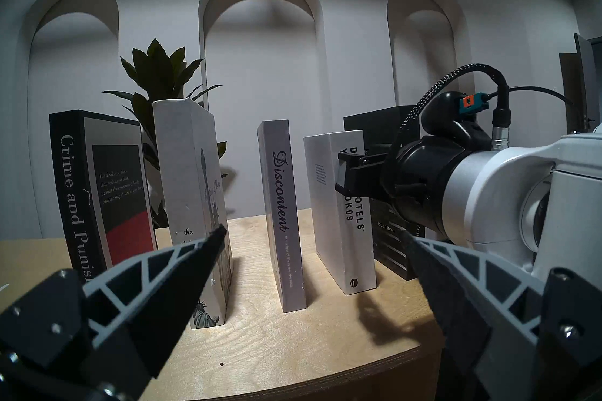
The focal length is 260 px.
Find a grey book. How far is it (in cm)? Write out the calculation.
Pixel: (274, 133)
Edges: (272, 120), (290, 311)
Apparent size = √((290 − 272)² + (311 − 120)²) = 192 px
Physical size ≈ 23.8 cm
Distance from the camera = focal length × physical size ÷ apparent size = 260 × 23.8 ÷ 192 = 32.2 cm
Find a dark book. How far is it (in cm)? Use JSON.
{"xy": [103, 202], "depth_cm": 27.9}
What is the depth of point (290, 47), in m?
1.830
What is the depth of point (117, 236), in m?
0.300
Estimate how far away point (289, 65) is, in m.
1.837
